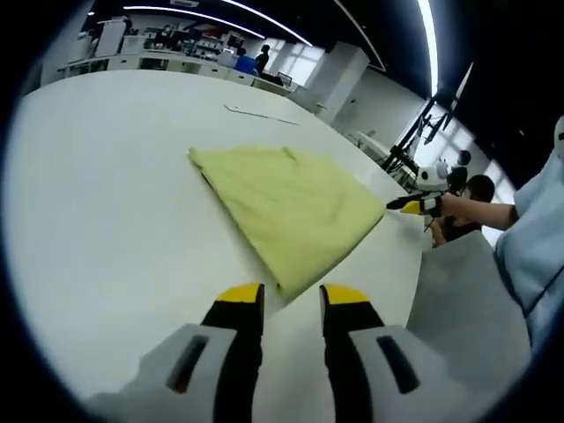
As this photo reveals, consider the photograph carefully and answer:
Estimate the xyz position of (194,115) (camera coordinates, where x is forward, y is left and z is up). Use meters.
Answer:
(0.320, 0.202, 0.197)

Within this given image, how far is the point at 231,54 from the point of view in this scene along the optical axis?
1914 millimetres

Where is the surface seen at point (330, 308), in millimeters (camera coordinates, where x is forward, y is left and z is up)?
(84, -20, -51)

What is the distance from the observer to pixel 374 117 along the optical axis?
4.10m

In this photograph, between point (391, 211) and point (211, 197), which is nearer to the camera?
point (211, 197)

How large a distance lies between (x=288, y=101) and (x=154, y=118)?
0.93m

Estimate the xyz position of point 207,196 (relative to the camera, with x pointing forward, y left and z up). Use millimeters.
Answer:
(189, 90, 13)

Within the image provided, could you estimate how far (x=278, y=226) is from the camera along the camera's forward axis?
199 mm

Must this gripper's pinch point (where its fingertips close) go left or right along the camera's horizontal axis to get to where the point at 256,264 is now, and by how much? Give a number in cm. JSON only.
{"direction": "left", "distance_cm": 2.7}

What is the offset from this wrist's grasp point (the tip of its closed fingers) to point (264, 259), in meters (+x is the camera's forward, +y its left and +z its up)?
(0.037, 0.020, 0.005)

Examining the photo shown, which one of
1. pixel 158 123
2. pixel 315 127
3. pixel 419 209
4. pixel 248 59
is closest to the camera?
pixel 158 123

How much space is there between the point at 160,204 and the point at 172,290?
0.285 feet

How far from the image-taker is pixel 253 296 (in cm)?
9.3

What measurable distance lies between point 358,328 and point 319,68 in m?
5.07

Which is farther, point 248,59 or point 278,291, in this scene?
point 248,59

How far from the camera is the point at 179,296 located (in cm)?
10.5

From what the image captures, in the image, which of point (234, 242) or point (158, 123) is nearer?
point (234, 242)

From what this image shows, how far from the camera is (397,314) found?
0.19 metres

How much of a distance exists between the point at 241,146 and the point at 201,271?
0.747 ft

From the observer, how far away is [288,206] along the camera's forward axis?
0.24m

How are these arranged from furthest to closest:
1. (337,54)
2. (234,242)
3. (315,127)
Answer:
1. (337,54)
2. (315,127)
3. (234,242)

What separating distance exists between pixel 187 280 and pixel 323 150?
489 millimetres

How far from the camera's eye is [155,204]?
14.7 cm

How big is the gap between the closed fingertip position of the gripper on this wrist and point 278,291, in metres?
0.03

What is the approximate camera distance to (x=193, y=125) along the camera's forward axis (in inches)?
11.28

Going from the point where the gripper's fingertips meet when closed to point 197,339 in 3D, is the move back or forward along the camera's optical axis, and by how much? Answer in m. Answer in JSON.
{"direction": "back", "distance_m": 0.072}

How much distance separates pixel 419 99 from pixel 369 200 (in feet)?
16.57
